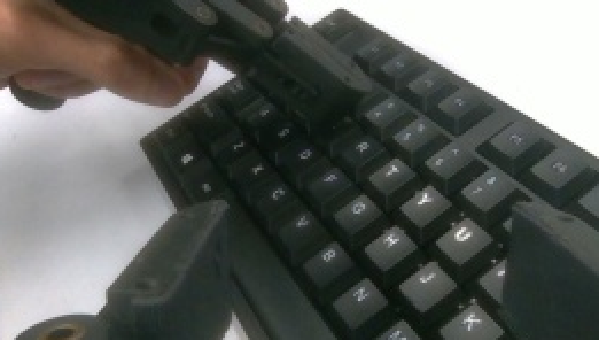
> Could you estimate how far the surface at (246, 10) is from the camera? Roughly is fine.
The surface at (246, 10) sits about 0.19 metres away.
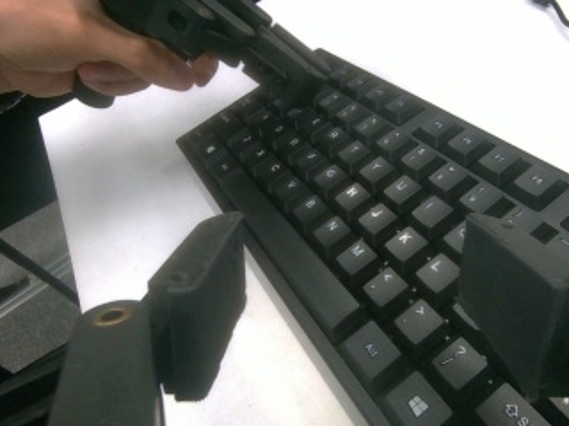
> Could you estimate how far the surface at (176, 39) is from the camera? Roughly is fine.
The surface at (176, 39) sits about 0.19 metres away.
